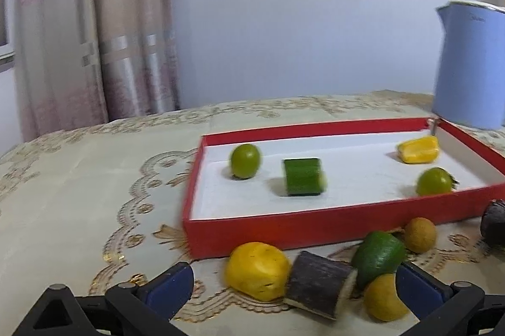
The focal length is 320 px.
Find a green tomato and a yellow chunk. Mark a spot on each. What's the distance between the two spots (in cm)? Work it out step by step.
Green tomato: pixel (245, 160), depth ≈ 31.5 cm
Yellow chunk: pixel (258, 276), depth ≈ 18.5 cm
Gap across the image ≈ 8.5 cm
Depth gap = 31.5 − 18.5 = 13.0 cm
Total distance = √(gap across the image² + depth gap²) = √(8.5² + 13.0²) = 15.5 cm
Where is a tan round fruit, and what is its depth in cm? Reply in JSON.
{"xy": [420, 234], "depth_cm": 22.0}
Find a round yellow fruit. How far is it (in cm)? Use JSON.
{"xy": [385, 299], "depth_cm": 16.7}
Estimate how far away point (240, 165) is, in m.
0.316
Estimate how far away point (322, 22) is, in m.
1.044
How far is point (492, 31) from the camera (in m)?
0.423
